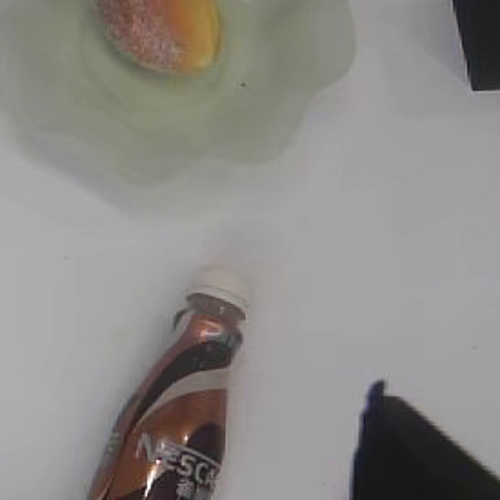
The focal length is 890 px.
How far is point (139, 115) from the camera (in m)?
0.532
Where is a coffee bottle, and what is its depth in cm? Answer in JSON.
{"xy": [162, 459], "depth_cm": 42.0}
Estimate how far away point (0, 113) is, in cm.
52.9
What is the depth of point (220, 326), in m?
0.455
